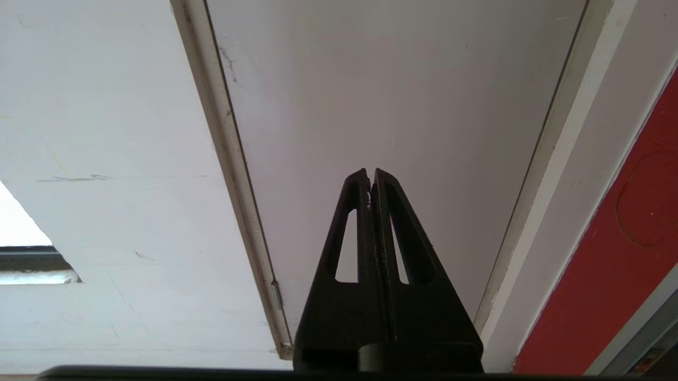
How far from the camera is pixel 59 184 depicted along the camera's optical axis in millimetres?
612

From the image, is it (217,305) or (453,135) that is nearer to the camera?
(453,135)

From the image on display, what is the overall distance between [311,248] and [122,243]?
39.0 centimetres

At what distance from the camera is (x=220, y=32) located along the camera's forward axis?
0.479 meters

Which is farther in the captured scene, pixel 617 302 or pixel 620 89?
pixel 617 302

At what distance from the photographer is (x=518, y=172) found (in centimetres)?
61.4

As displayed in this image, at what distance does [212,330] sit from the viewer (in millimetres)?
903

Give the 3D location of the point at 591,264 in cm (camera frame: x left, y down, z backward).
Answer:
(-45.6, 12.6, -62.2)

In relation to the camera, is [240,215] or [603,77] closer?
[603,77]

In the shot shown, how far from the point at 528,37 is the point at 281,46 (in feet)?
1.142

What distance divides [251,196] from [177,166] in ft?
0.462

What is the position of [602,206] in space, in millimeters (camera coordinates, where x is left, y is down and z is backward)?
(-453, 19, -592)

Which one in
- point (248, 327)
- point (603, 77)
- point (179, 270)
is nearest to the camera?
point (603, 77)

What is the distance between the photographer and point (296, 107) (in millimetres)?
547

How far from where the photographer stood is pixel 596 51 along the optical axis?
0.475 metres

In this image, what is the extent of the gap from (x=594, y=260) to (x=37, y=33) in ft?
3.083

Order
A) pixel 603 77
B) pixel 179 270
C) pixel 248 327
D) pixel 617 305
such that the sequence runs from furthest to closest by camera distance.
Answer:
pixel 248 327, pixel 179 270, pixel 617 305, pixel 603 77

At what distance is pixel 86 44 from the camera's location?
46.2cm

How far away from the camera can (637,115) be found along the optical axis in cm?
50.2

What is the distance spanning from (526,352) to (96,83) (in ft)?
3.524

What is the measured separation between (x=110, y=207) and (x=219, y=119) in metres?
0.291

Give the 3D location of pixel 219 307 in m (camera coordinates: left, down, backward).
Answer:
(0.298, 0.272, -0.834)

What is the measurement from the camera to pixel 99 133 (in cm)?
54.6
